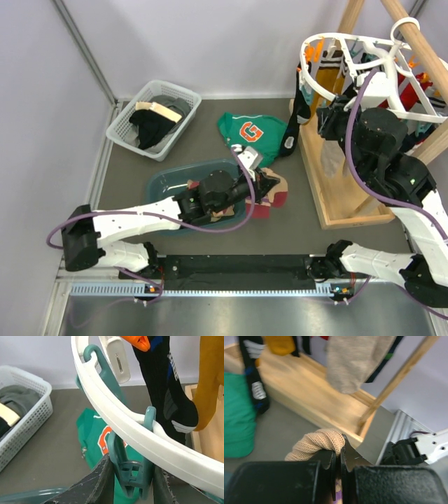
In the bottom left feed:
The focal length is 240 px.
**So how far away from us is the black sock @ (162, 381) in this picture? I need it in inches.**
Maybe 13.3 inches.

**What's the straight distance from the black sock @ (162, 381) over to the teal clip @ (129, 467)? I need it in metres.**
It's about 0.231 metres.

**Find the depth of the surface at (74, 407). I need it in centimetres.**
79.2 centimetres or so.

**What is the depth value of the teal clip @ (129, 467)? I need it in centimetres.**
Looks like 13.1 centimetres.

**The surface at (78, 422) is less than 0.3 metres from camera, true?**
no

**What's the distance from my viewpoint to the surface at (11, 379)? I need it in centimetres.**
Roughly 85.1 centimetres.

